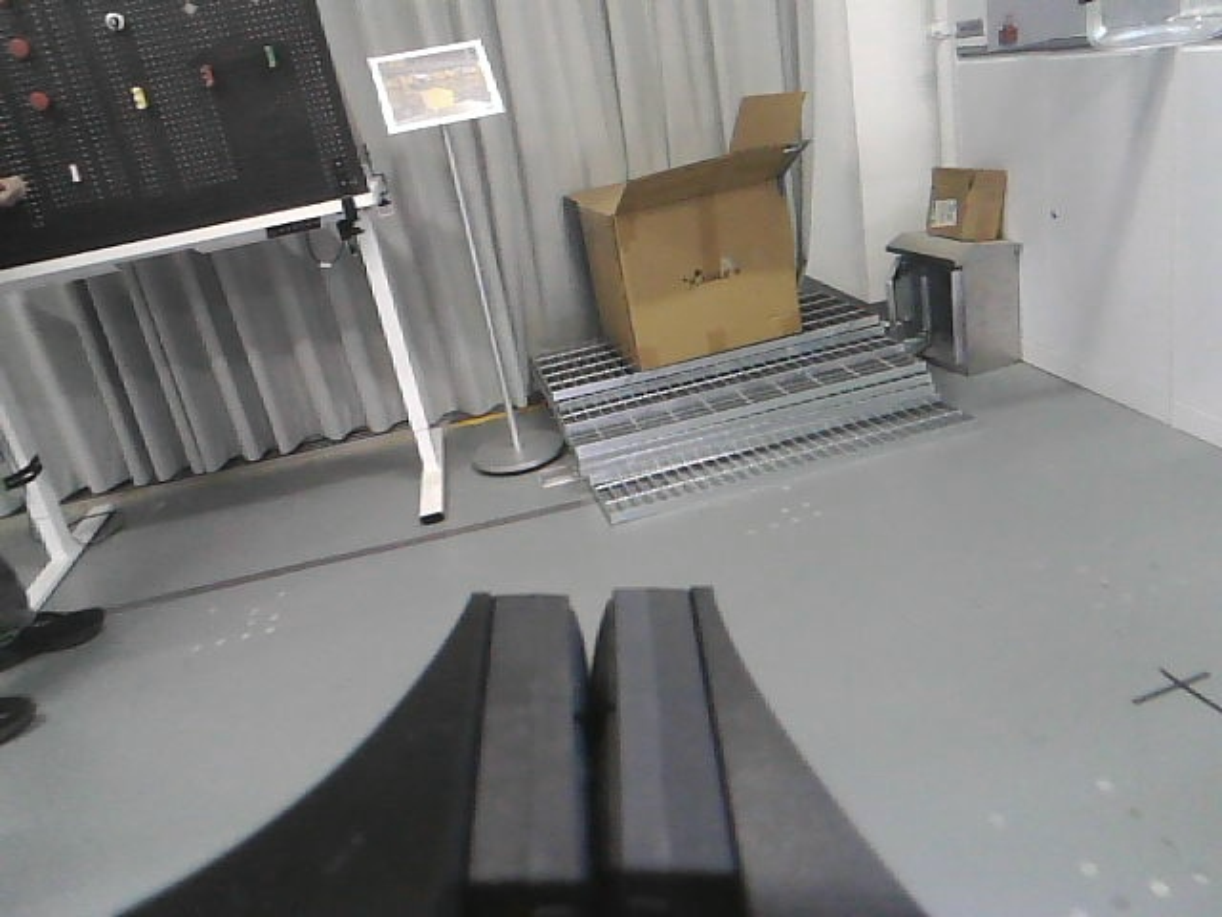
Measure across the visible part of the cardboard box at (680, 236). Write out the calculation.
True size ≈ 61.7 cm
Edge pixels: (588, 260), (788, 210)
Size in the image = √((788 − 588)² + (260 − 210)²) = 206 px
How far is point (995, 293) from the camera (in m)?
2.696
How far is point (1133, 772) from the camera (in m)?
1.306
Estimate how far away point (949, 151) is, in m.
2.898
